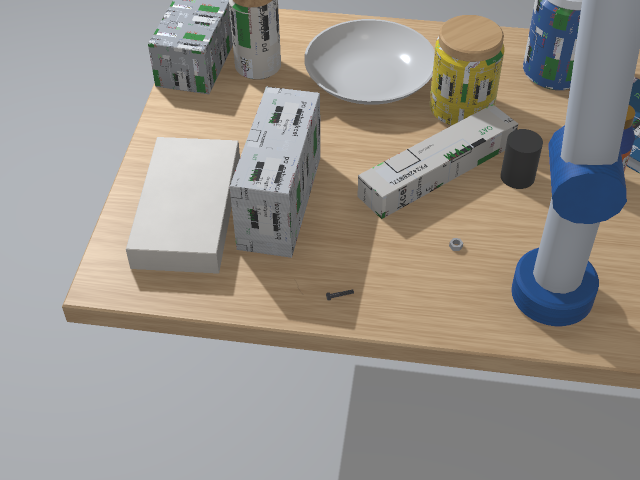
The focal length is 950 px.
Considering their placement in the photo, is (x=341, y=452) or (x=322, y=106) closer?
(x=322, y=106)

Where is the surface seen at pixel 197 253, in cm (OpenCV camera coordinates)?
(-12.7, 1.4, 98.5)

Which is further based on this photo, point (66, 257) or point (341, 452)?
point (66, 257)

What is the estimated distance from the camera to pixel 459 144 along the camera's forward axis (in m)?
1.086

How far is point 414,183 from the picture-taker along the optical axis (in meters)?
1.053

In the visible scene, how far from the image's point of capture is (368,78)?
121.7 centimetres

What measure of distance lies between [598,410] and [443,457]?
11.12 inches

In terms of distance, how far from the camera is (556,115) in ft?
3.846

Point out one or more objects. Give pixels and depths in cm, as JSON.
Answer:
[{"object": "box", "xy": [184, 206], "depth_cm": 102.9}]

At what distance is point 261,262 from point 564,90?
18.42 inches

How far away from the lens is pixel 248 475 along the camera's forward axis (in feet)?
5.011

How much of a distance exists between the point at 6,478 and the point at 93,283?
68.0 cm

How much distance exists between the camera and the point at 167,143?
3.595 ft

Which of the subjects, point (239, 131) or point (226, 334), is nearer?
point (226, 334)

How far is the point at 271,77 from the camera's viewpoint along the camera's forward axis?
122.6cm

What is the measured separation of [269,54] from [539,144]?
36.0 cm

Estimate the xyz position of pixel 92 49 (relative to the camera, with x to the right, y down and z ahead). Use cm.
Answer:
(-54.5, -45.6, 227.6)

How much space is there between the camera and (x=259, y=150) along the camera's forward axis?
0.991 meters
